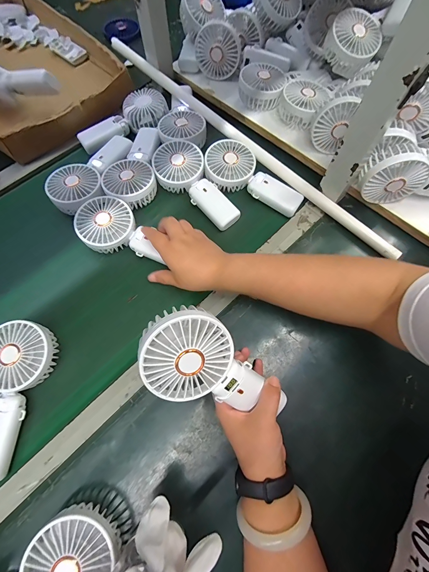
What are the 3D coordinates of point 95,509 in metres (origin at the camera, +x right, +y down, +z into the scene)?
(-0.130, 0.242, 0.296)

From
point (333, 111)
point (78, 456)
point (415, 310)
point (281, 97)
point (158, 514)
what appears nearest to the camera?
point (158, 514)

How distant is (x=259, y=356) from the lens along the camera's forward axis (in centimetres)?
37.7

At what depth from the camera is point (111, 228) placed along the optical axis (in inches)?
16.55

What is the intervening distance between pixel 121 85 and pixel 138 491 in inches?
26.38

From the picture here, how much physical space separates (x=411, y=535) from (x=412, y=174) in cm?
41.6

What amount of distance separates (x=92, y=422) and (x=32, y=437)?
0.09 meters

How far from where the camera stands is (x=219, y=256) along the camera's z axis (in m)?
0.37

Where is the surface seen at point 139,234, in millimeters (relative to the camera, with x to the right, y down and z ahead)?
(-117, -80, 425)

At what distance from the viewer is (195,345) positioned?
249 millimetres

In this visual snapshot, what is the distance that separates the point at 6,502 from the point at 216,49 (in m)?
0.76

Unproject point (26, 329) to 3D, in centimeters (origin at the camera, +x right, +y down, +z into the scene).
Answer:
(-25.2, 5.8, 36.4)

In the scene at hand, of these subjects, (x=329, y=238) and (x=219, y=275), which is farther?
(x=329, y=238)

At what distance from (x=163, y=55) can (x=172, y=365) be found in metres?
0.60

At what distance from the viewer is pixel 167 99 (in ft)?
1.80

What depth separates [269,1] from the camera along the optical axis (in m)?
0.50

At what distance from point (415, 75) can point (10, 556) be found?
657 millimetres

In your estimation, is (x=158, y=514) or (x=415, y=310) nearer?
(x=158, y=514)

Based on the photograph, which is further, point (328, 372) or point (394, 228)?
point (394, 228)

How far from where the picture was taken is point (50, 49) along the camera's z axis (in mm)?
619

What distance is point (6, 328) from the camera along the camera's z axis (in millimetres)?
357

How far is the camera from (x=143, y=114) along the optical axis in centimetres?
52.2

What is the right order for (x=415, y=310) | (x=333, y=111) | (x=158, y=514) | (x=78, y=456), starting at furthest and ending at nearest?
(x=333, y=111), (x=78, y=456), (x=415, y=310), (x=158, y=514)
